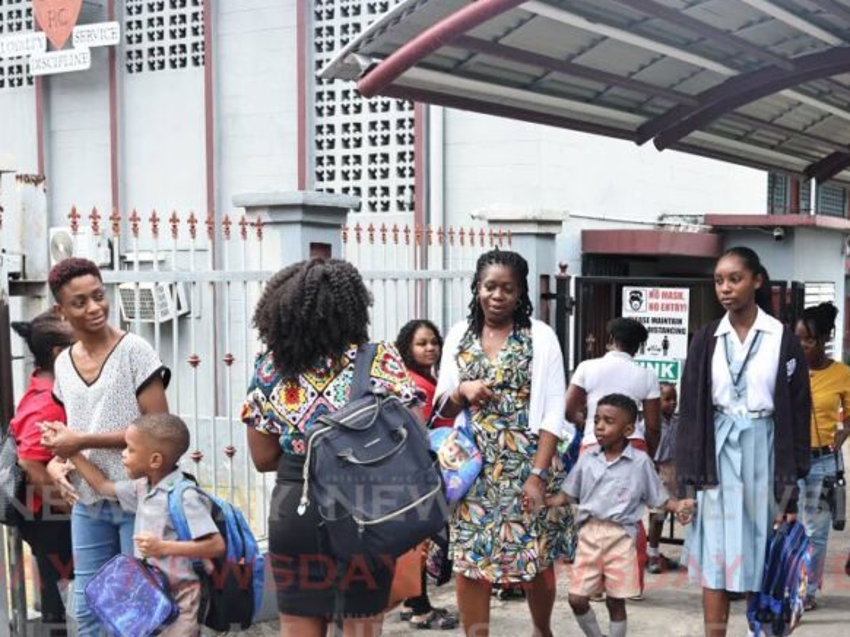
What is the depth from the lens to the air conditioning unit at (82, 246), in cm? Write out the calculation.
Edges: (48, 245), (115, 247)
True size parallel to the image plane ≈ 31.4 cm
Size in pixels = √((115 − 48)² + (247 − 245)²) = 67 px
Focal length ≈ 1230 px
Distance = focal length × true size / size in pixels = 1230 × 31.4 / 67 = 576.4 cm
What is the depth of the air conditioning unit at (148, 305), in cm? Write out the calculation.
Edges: (115, 302), (190, 302)
True size parallel to the image plane ≈ 37.3 cm
Size in pixels = 190 − 115 = 75 px
Distance = focal length × true size / size in pixels = 1230 × 37.3 / 75 = 611.7 cm
